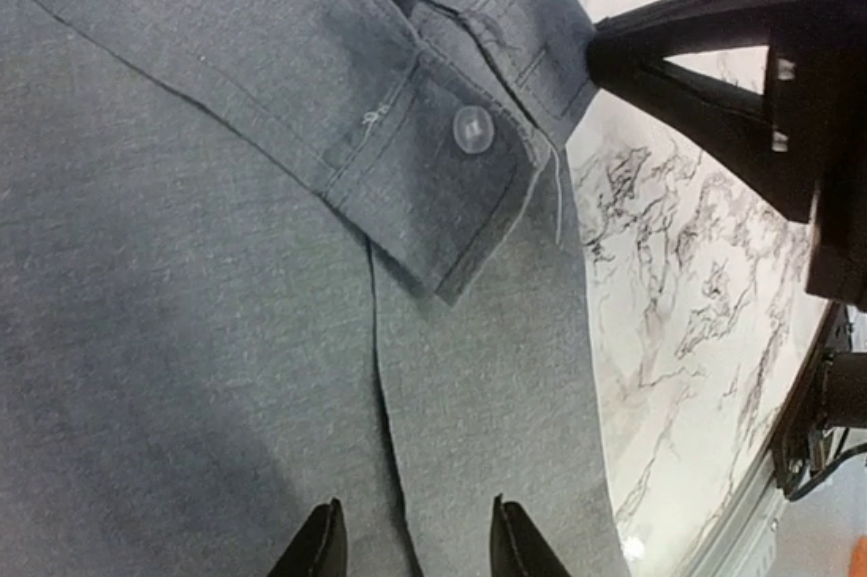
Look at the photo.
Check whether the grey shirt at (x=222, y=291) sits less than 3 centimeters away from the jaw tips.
no
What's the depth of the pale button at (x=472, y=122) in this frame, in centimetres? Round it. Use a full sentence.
The distance from the camera to the pale button at (x=472, y=122) is 15 centimeters.
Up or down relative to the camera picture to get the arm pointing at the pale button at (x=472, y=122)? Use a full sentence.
To aim directly at the pale button at (x=472, y=122), the end effector must shift, in its own camera frame, up.
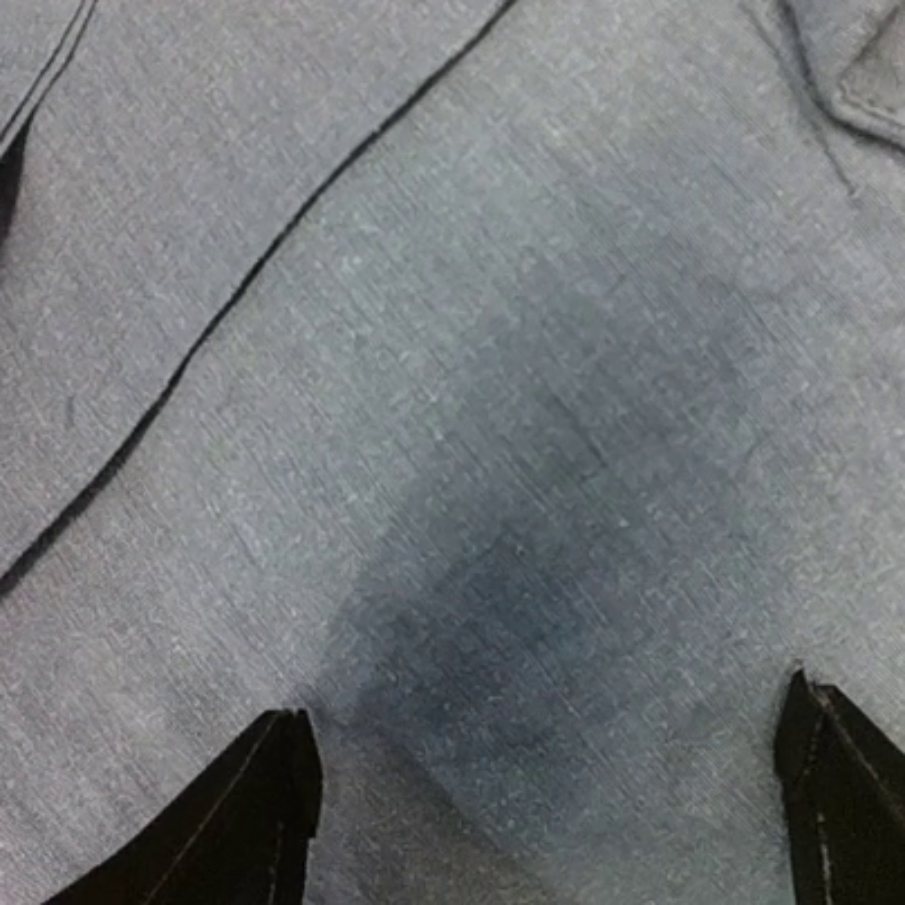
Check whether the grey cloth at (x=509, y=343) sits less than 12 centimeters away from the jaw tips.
yes
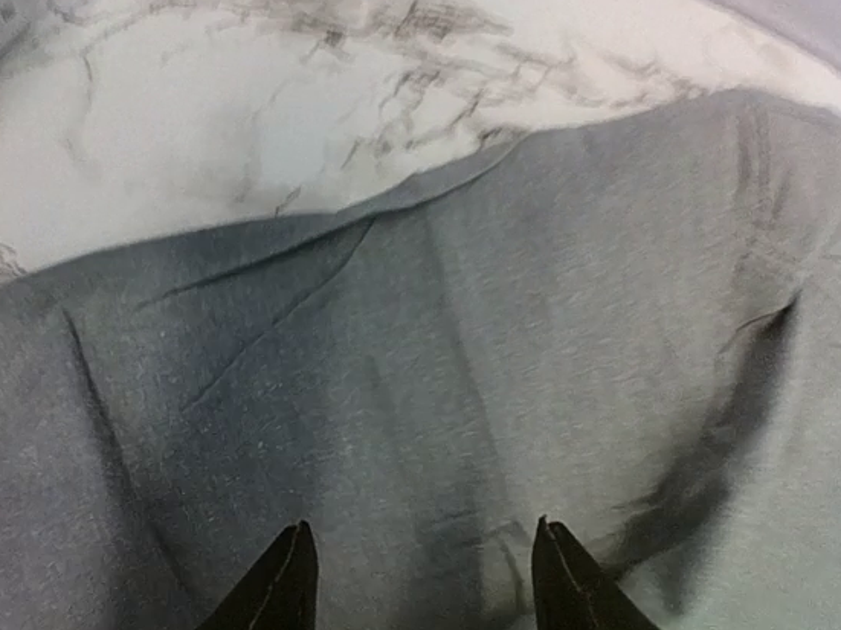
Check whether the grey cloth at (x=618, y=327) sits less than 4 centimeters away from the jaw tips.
no
